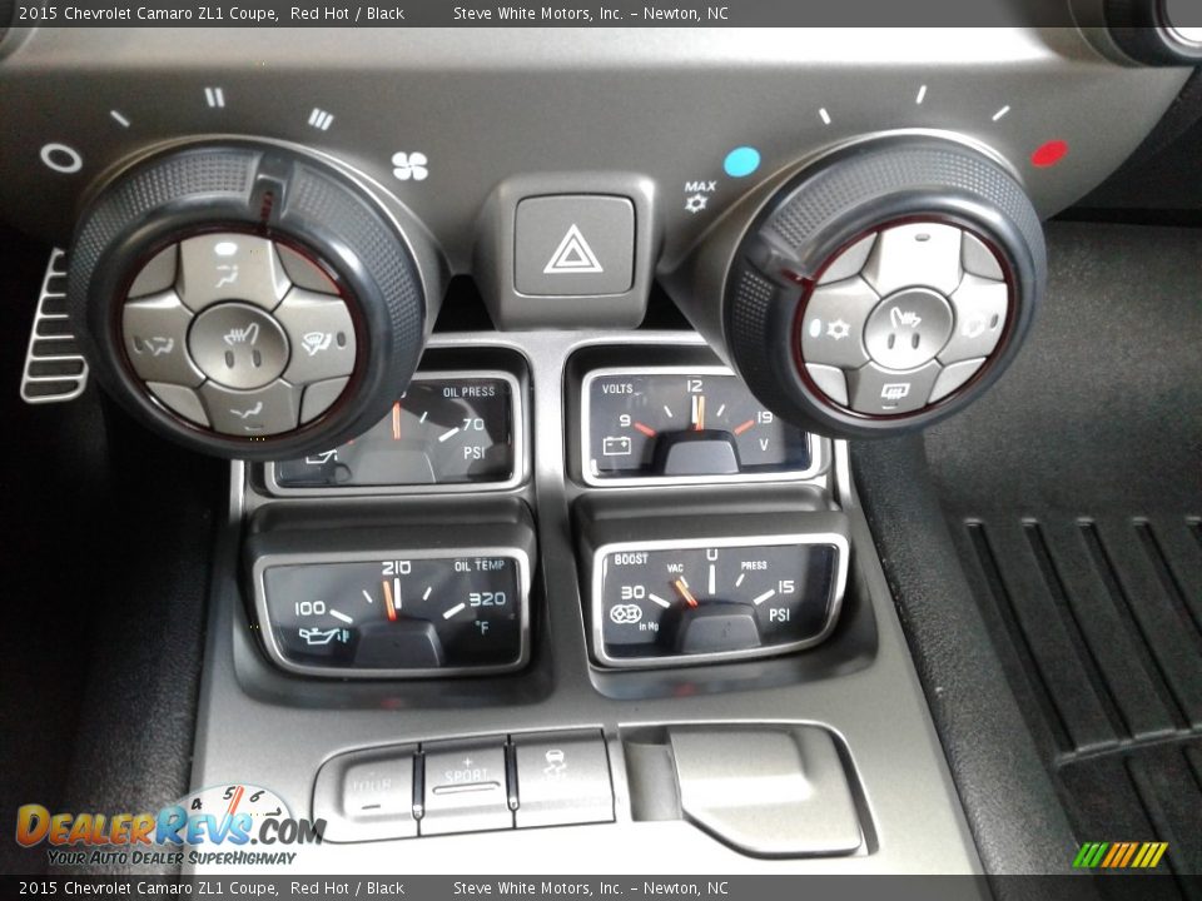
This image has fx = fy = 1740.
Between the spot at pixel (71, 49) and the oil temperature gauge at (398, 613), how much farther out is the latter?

91 mm

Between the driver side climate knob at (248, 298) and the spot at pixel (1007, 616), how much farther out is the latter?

145 mm

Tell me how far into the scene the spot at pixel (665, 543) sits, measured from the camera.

424 mm

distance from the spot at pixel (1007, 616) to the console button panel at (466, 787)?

175 mm

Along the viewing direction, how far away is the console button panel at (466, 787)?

396 mm

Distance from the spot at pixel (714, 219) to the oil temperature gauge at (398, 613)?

129 mm

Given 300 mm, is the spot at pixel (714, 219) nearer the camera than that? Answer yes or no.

No

